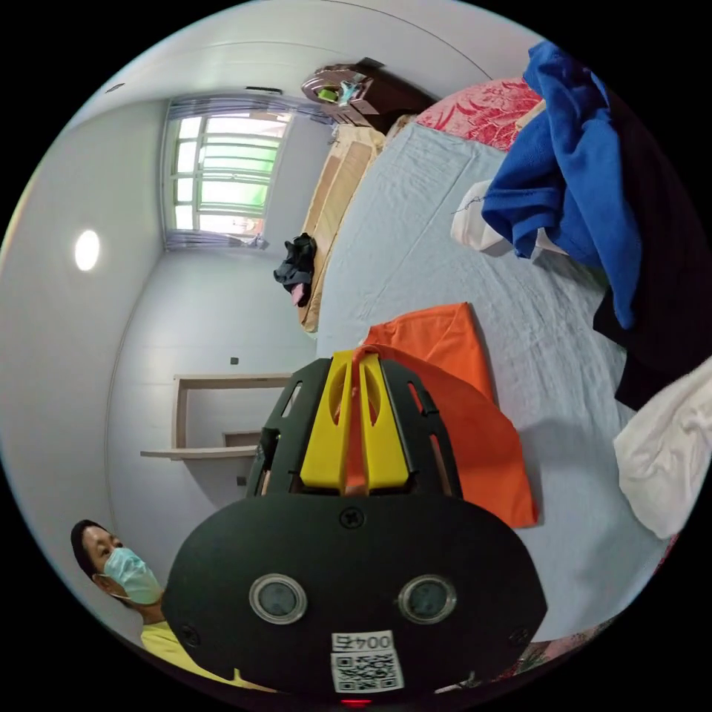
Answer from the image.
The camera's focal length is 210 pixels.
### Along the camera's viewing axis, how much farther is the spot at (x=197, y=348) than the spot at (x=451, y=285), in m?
2.385 metres

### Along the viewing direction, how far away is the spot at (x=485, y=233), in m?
0.252 metres

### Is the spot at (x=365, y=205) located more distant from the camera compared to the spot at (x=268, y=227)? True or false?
false

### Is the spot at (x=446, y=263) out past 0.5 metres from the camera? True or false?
false

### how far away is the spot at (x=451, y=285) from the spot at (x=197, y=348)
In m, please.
3.650 metres

